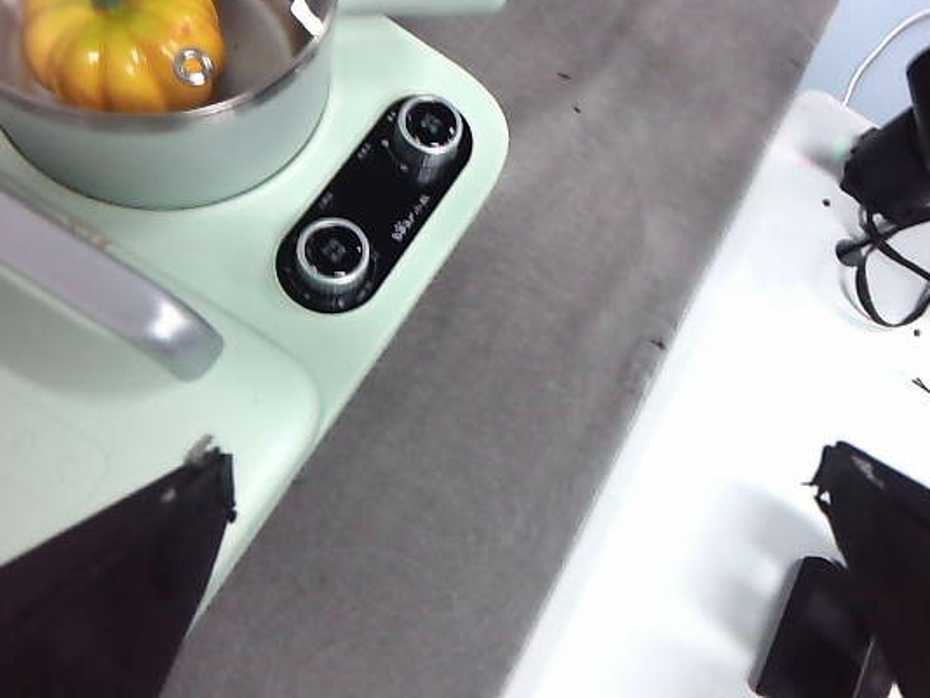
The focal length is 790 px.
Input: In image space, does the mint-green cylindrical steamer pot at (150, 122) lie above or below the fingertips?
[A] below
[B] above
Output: B
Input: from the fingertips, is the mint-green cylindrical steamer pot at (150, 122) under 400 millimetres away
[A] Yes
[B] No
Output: A
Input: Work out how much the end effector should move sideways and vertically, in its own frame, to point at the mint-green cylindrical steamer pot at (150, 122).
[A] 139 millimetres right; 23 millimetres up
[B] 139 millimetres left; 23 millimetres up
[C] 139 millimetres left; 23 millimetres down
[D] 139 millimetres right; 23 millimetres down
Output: B
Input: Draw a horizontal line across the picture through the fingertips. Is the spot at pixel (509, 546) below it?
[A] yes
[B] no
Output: A
